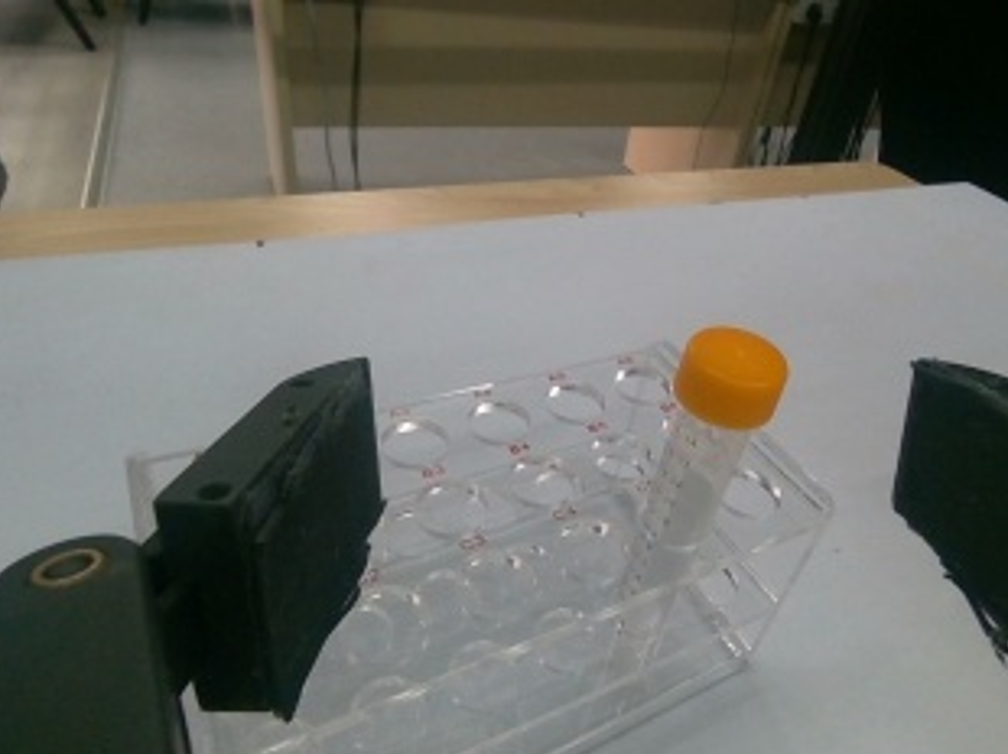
| depth at the orange cap seen at (729, 375) (centimeters) | 13.5 |
| the orange cap seen at (729, 375) width across (centimeters) | 2.0 |
